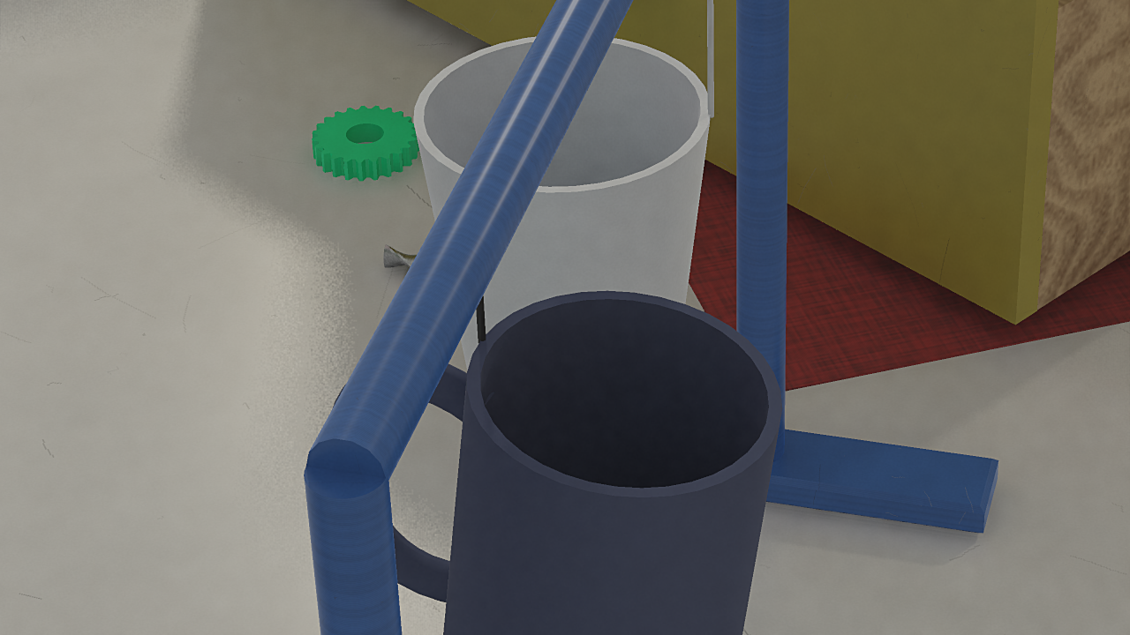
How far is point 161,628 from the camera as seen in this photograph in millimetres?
1014

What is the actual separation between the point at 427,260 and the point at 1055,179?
493mm

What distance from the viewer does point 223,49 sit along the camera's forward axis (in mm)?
1315

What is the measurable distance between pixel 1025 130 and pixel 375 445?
513 millimetres

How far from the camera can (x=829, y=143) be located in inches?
45.15

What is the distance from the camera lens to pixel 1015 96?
3.481 feet

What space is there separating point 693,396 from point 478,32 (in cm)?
59.5

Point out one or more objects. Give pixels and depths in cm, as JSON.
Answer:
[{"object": "gear", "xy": [365, 158], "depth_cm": 122.5}]

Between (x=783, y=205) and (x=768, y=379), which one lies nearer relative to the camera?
(x=768, y=379)

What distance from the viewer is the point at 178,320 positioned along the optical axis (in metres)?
1.155

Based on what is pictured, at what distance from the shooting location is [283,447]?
109.0 cm

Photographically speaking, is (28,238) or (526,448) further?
(28,238)

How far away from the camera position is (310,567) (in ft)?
3.400

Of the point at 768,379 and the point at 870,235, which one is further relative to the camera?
the point at 870,235

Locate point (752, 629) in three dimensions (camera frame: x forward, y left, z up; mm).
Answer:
(1004, -61, -102)

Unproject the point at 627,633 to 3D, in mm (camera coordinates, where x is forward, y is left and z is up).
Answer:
(676, -14, -69)

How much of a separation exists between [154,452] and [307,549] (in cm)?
8.0

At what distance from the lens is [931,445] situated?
107.9 cm
